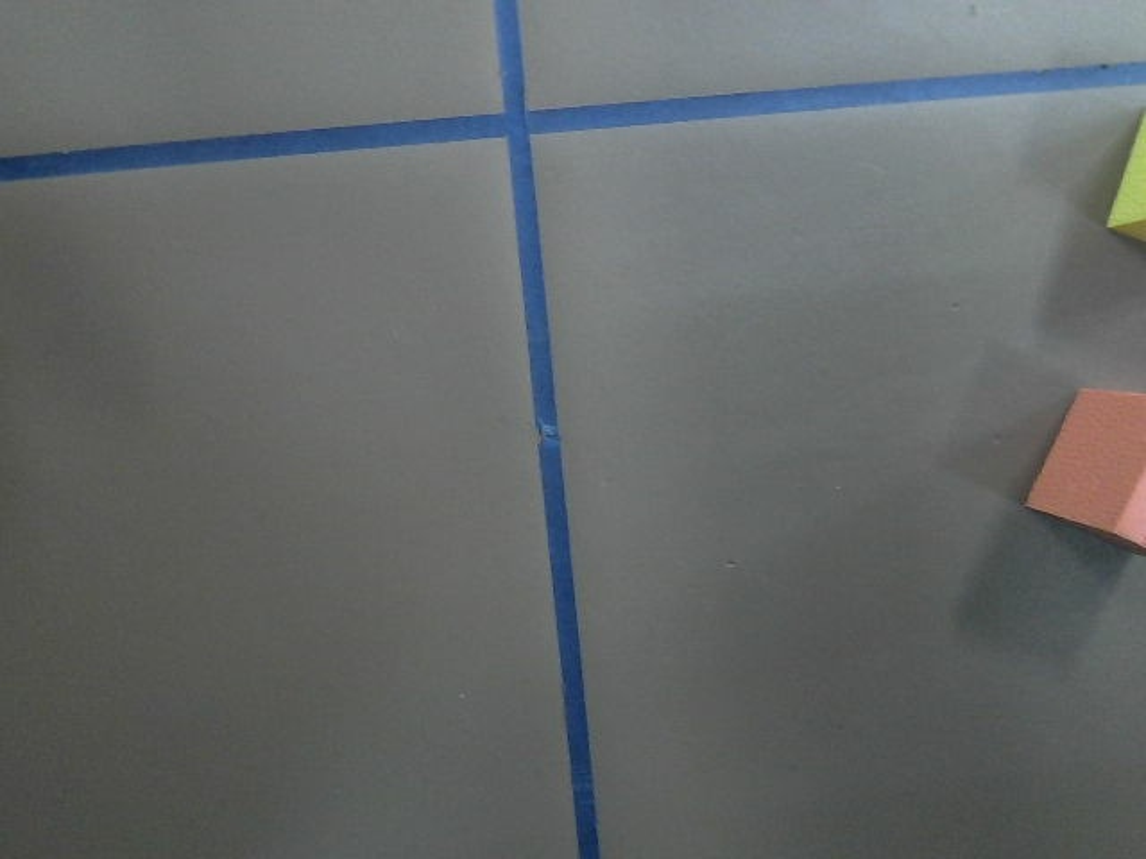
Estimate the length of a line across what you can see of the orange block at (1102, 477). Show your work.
Real size: about 6.1 cm
Edge pixels: (1084, 527), (1134, 393)
Size in pixels = sqrt((1134 - 1084)^2 + (527 - 393)^2) = 143 px
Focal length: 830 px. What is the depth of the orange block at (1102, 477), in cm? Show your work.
Distance from the camera = focal length * real size / size in pixels = 830 * 6.1 / 143 = 35.4 cm
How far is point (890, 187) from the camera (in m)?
0.374
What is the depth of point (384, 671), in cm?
38.2
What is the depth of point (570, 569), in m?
0.382
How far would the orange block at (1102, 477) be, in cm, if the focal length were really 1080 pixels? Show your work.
Distance from the camera = focal length * real size / size in pixels = 1080 * 6.1 / 143 = 46.1 cm
